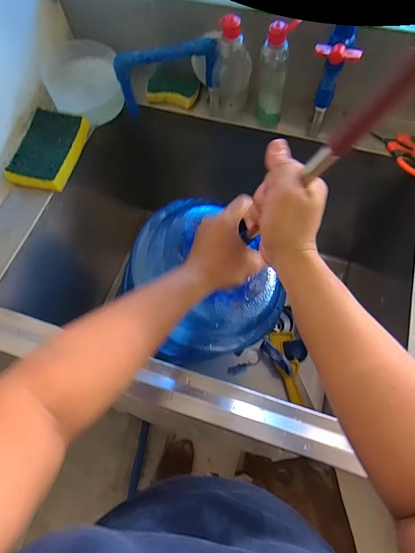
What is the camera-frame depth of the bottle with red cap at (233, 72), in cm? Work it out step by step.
Edge pixels: (238, 15), (222, 118)
Actual span across the line of sight ~ 18.2 cm
Apparent span = sqrt((238 - 222)**2 + (118 - 15)**2) = 104 px
Focal length ~ 340 px
Distance from the camera = focal length * actual span / apparent span = 340 * 18.2 / 104 = 59.5 cm
